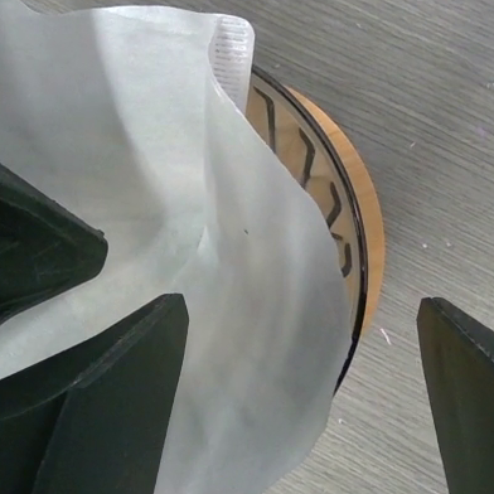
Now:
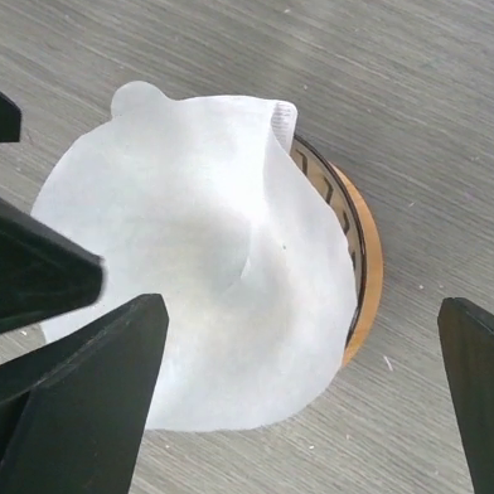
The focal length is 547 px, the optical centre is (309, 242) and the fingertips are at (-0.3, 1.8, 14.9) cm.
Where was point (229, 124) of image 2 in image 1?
[146, 52]
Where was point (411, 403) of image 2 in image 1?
[413, 382]
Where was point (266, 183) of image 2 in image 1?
[213, 147]
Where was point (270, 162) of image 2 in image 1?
[213, 114]
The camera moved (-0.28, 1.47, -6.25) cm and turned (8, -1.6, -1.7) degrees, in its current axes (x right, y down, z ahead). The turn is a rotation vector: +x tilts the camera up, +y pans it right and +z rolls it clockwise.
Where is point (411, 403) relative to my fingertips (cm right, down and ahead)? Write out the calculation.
Same point in image 1: (413, 382)
Lens distortion: small
Corrected for the turn = (413, 382) rotated by (-8, 1.6, 1.7) degrees = (429, 472)
Disparity in y = 472 - 403 = 69 px
Pixels from centre = 472 - 242 = 230 px
Depth = (focal length * move down - pixels from centre * move ahead) / disparity = (547 * 1.47 - 230 * (-6.25)) / 69 = (804.09 - (-1437.5)) / 69 = 2241.59 / 69 = 32.5 cm
Right of the camera = (x - centre x) * depth / focal length = (411 - 309) * 32.5 / 547 = 6.1 cm
Down from the camera = (y - centre y) * depth / focal length = (403 - 242) * 32.5 / 547 = 9.6 cm
From the fingertips = (right, down, depth) - fingertips = (6.1, 9.6, 32.5) - (-0.3, 1.8, 14.9) = (6.4, 7.8, 17.6) cm
If I closed now, would that point be between the fingertips? no
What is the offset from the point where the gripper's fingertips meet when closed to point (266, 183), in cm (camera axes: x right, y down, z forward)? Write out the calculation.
Same point in image 1: (213, 147)
Lens distortion: small
Corrected for the turn = (213, 147) rotated by (-8, 1.6, 1.7) degrees = (232, 222)
Disparity in y = 222 - 183 = 39 px
Pixels from centre = 222 - 242 = -20 px
Depth = (focal length * move down - pixels from centre * move ahead) / disparity = (547 * 1.47 - (-20) * (-6.25)) / 39 = (804.09 - 125) / 39 = 679.09 / 39 = 17.4 cm
Right of the camera = (x - centre x) * depth / focal length = (266 - 309) * 17.4 / 547 = -1.4 cm
Down from the camera = (y - centre y) * depth / focal length = (183 - 242) * 17.4 / 547 = -1.9 cm
From the fingertips = (right, down, depth) - fingertips = (-1.4, -1.9, 17.4) - (-0.3, 1.8, 14.9) = (-1.1, -3.7, 2.5) cm
If I closed now, would that point be between the fingertips? no
